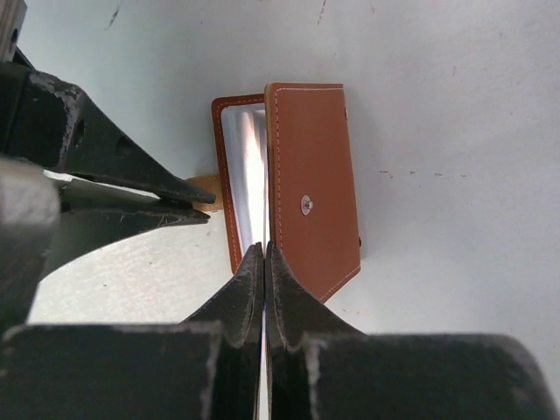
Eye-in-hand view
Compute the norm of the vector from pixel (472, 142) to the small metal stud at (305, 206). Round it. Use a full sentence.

Between pixel (472, 142) and the small metal stud at (305, 206), the distance is 12 centimeters.

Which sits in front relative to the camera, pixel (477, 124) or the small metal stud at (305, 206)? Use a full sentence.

Between pixel (477, 124) and the small metal stud at (305, 206), the one closer to the camera is the small metal stud at (305, 206).

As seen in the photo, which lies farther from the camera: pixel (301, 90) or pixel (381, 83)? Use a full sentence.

Measured from the camera, the farther of pixel (301, 90) and pixel (381, 83) is pixel (381, 83).

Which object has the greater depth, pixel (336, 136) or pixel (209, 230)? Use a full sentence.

In terms of distance to the camera, between pixel (336, 136) and pixel (209, 230) the larger belongs to pixel (209, 230).

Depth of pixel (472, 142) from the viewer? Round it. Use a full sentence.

Measured from the camera, pixel (472, 142) is 22 centimeters away.

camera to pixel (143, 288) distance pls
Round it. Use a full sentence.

The estimated depth of pixel (143, 288) from the camera is 23 centimeters.

